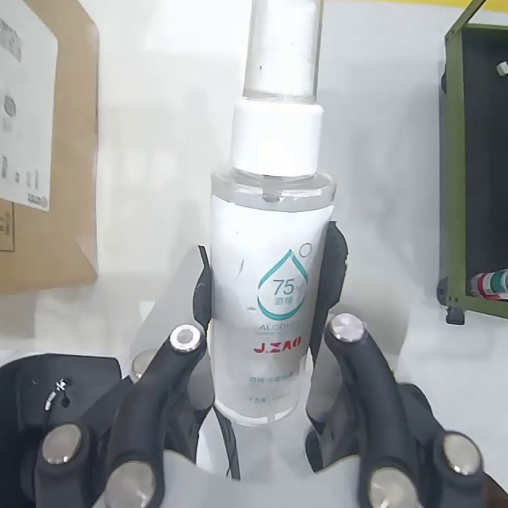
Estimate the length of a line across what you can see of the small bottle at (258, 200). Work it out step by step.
Physical size ≈ 3.6 cm
Opposite edges: (211, 199), (332, 204)
Size in the image = √((332 − 211)² + (204 − 199)²) = 121 px
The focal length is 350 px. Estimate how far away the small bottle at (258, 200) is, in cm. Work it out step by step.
Distance = focal length × physical size / size in the image = 350 × 3.6 / 121 = 10.4 cm
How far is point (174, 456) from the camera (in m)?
0.065
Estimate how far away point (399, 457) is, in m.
0.062
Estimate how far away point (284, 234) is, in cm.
10.1
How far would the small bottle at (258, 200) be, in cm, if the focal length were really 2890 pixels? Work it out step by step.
Distance = focal length × physical size / size in the image = 2890 × 3.6 / 121 = 86.0 cm
